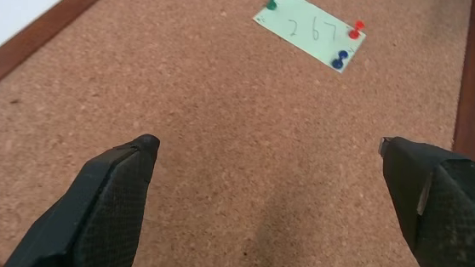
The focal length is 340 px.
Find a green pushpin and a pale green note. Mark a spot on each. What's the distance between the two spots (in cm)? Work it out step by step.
Green pushpin: pixel (271, 4), depth ≈ 25.5 cm
Pale green note: pixel (299, 21), depth ≈ 25.3 cm
Gap across the image ≈ 2.4 cm
Depth gap = 25.5 - 25.3 = 0.2 cm
Straight-line distance = sqrt(gap across the image^2 + depth gap^2) = sqrt(2.4^2 + 0.2^2) = 2.4 cm
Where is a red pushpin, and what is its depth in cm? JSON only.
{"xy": [355, 33], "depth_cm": 25.1}
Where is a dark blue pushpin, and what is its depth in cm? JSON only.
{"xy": [338, 64], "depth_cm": 23.6}
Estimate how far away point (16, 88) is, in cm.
18.9
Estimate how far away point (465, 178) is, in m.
0.069
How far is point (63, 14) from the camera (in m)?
0.221
